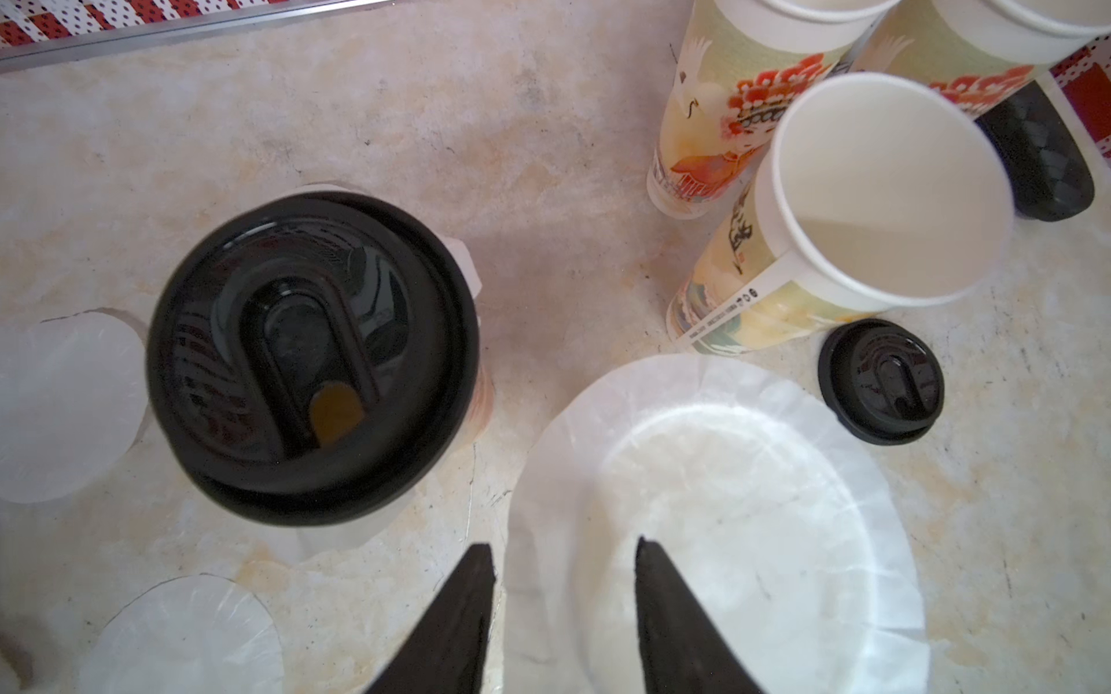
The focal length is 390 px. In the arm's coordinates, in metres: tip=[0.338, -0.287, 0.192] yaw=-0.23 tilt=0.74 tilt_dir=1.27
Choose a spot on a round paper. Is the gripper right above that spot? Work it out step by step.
Round paper: at (191, 639)
Going straight down, the gripper lands at: (559, 552)
Offset right in the image ≈ -0.217 m
Offset up in the image ≈ -0.077 m
Image right, in the arm's axes = (cos(yaw), sin(yaw)) = (cos(-0.23), sin(-0.23)) = (0.974, -0.228)
Image up, in the arm's axes = (-sin(yaw), cos(yaw)) = (0.228, 0.974)
Move = offset right × image right + offset up × image up = -0.217 × (0.974, -0.228) + (-0.077) × (0.228, 0.974) = (-0.229, -0.026) m
Goal = tip + move = (0.338, -0.287) + (-0.229, -0.026) = (0.109, -0.313) m
Distance to move = √((-0.229)² + (-0.026)²) = 0.230 m
Lined up (within 0.02 m)? 0.230 ≥ 0.02, so no
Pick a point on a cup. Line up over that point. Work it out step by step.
Cup: at (927, 215)
Going straight down, the gripper lands at: (559, 552)
Offset right in the image ≈ 0.158 m
Offset up in the image ≈ 0.116 m
Image right, in the arm's axes = (cos(yaw), sin(yaw)) = (cos(-0.23), sin(-0.23)) = (0.974, -0.228)
Image up, in the arm's axes = (-sin(yaw), cos(yaw)) = (0.228, 0.974)
Move = offset right × image right + offset up × image up = 0.158 × (0.974, -0.228) + 0.116 × (0.228, 0.974) = (0.180, 0.077) m
Goal = tip + move = (0.338, -0.287) + (0.180, 0.077) = (0.518, -0.210) m
Distance to move = √(0.180² + 0.077²) = 0.196 m
Lined up already (within 0.02 m)? 0.196 ≥ 0.02, so no
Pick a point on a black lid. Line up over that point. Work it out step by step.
Black lid: at (318, 299)
Going straight down, the gripper lands at: (559, 552)
Offset right in the image ≈ -0.062 m
Offset up in the image ≈ 0.059 m
Image right, in the arm's axes = (cos(yaw), sin(yaw)) = (cos(-0.23), sin(-0.23)) = (0.974, -0.228)
Image up, in the arm's axes = (-sin(yaw), cos(yaw)) = (0.228, 0.974)
Move = offset right × image right + offset up × image up = -0.062 × (0.974, -0.228) + 0.059 × (0.228, 0.974) = (-0.047, 0.072) m
Goal = tip + move = (0.338, -0.287) + (-0.047, 0.072) = (0.291, -0.215) m
Distance to move = √((-0.047)² + 0.072²) = 0.086 m
Lined up already (within 0.02 m)? 0.086 ≥ 0.02, so no
